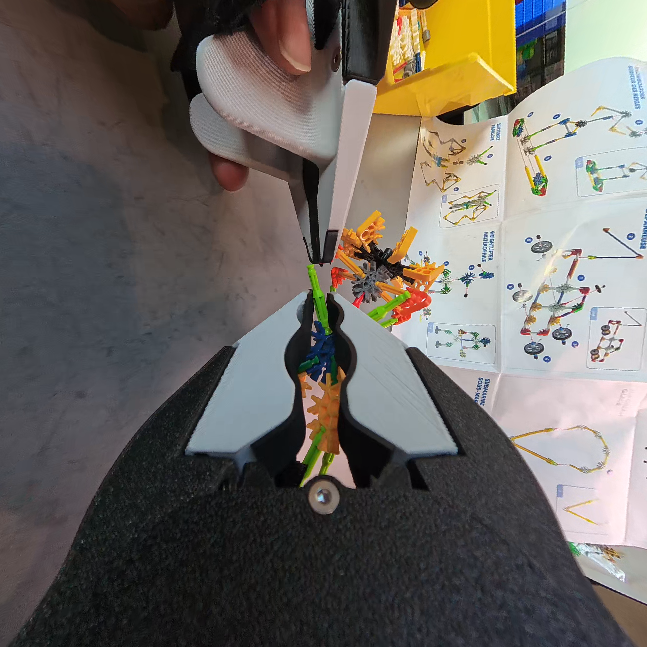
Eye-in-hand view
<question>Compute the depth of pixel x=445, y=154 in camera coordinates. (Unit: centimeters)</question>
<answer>approximately 40.6 cm</answer>
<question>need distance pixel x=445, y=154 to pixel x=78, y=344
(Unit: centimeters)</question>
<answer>approximately 48.5 cm</answer>
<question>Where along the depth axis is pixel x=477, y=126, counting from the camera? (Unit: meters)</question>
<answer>approximately 0.405 m</answer>
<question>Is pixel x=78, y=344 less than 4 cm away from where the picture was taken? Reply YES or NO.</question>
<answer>NO</answer>
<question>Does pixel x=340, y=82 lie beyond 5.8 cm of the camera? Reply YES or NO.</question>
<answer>YES</answer>
